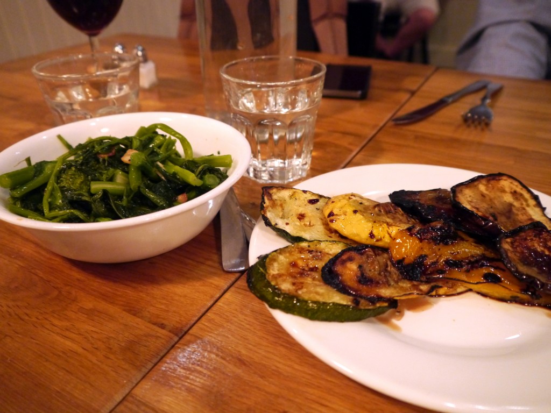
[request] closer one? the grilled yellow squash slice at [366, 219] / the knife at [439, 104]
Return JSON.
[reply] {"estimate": "grilled yellow squash slice"}
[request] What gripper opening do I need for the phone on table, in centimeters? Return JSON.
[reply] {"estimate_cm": 5.6}
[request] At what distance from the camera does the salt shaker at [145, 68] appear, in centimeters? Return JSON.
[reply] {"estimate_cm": 65.5}
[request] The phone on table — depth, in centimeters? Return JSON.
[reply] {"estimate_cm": 65.2}
